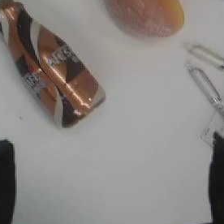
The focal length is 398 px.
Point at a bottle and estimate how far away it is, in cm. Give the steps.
Pixel: (45, 65)
Edge pixels: (17, 69), (58, 36)
Apparent span = sqrt((58 - 17)^2 + (69 - 36)^2) = 53 px
Actual span: about 5.2 cm
Depth = focal length * actual span / apparent span = 398 * 5.2 / 53 = 39.0 cm
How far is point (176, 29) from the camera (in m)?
0.453
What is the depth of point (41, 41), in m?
0.388
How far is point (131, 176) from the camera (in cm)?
43.9
